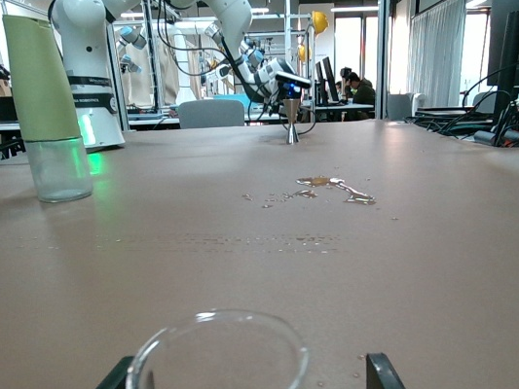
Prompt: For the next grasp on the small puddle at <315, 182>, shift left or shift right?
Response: right

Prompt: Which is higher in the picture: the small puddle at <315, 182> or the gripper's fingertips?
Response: the small puddle at <315, 182>

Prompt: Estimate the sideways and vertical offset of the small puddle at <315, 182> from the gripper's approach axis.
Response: 6.6 centimeters to the right and 7.1 centimeters up

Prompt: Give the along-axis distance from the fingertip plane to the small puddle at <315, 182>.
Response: 42.7 centimeters

